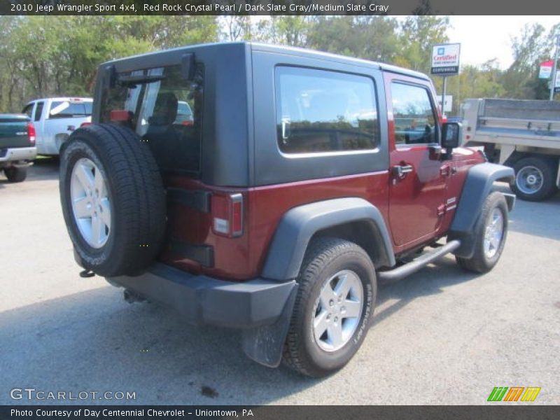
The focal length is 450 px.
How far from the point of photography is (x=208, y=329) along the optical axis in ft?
11.5

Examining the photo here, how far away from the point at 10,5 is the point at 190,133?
737 inches

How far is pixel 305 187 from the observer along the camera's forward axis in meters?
2.67

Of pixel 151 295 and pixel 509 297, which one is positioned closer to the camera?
pixel 151 295

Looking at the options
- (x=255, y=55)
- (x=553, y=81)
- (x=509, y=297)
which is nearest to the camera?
(x=255, y=55)

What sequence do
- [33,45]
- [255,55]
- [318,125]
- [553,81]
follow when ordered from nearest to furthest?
[255,55] < [318,125] < [33,45] < [553,81]

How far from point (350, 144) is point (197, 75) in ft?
3.65

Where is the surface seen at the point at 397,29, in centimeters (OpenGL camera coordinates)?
(1211, 1870, -4656)

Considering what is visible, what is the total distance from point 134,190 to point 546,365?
2.89 m

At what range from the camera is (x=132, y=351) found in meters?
3.19

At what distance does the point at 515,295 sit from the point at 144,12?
58.8 ft

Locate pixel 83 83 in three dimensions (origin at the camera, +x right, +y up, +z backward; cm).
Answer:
(-848, 546, -1947)

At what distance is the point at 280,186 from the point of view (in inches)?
98.8

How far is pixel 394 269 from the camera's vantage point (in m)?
3.66

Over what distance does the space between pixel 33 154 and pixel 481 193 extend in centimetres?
946

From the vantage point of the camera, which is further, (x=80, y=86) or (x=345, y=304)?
(x=80, y=86)

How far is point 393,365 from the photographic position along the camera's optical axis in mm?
3031

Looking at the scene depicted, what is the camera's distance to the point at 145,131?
9.92 ft

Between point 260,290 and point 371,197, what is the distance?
3.87 ft

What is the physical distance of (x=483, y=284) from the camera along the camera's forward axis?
4.49 m

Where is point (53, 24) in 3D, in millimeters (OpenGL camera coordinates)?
(-8660, 7081, -17234)

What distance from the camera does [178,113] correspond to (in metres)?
2.74

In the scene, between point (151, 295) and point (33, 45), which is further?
point (33, 45)
